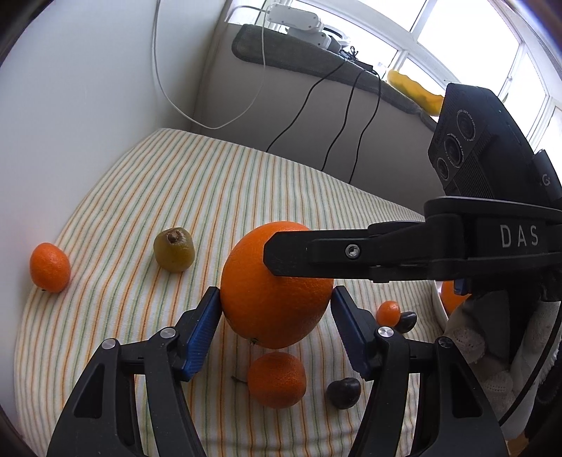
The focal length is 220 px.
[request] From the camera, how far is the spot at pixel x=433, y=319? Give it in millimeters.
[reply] Approx. 214 mm.
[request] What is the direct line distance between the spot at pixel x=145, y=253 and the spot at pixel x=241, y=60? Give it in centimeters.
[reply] Approx. 40 cm.
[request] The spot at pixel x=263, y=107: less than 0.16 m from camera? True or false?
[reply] False.
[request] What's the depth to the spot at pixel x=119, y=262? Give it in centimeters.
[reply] Approx. 14 cm.
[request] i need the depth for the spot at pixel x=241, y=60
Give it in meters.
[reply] Approx. 0.32 m.
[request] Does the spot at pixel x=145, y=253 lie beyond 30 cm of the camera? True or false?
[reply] False.
